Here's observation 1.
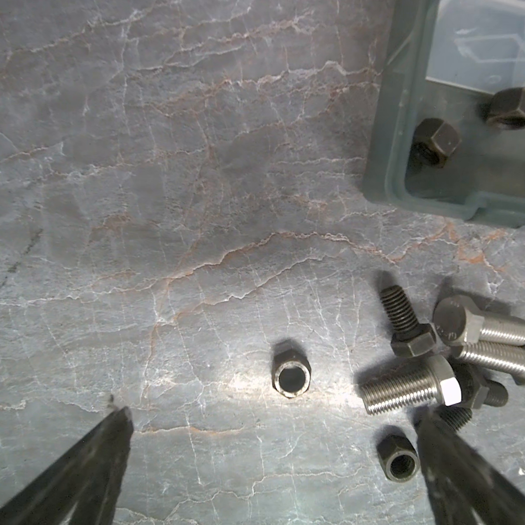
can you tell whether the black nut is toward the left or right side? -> right
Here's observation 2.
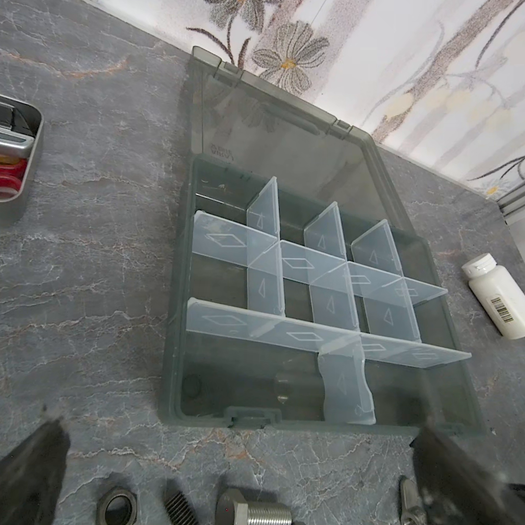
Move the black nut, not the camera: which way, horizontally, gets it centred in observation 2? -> right
